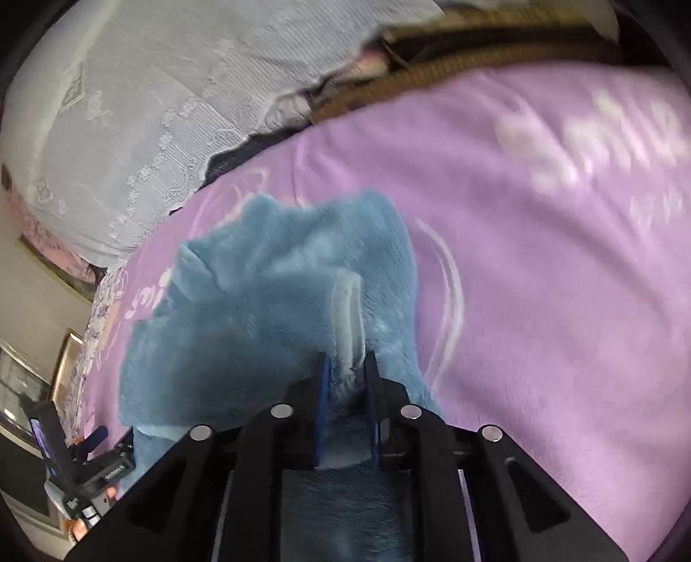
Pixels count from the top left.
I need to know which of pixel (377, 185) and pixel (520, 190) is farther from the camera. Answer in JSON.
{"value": "pixel (377, 185)"}
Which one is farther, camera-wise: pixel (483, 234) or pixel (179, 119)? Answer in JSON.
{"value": "pixel (179, 119)"}
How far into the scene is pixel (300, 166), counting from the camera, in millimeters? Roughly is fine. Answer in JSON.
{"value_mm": 253}
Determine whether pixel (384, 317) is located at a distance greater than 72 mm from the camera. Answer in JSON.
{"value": true}
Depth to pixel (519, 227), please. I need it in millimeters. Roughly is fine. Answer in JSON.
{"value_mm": 117}
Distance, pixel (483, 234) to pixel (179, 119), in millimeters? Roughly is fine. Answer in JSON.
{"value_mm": 624}
